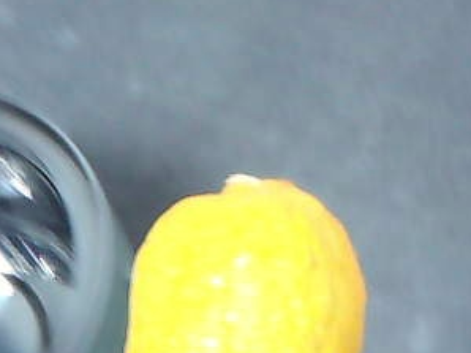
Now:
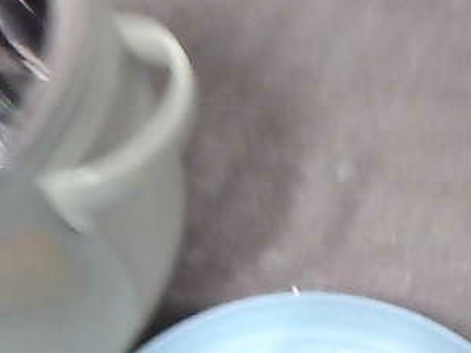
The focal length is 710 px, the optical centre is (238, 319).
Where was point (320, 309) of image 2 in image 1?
out of view
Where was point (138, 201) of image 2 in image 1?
out of view
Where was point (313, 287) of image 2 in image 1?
out of view
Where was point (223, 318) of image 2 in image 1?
out of view
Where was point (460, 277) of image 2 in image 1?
out of view
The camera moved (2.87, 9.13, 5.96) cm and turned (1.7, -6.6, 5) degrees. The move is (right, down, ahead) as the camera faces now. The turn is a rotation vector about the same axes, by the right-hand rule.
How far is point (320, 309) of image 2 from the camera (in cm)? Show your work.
In image 1: out of view, so can't triangulate
Depth ≈ 29.7 cm
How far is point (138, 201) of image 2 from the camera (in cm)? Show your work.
In image 1: out of view, so can't triangulate
Depth ≈ 26.4 cm
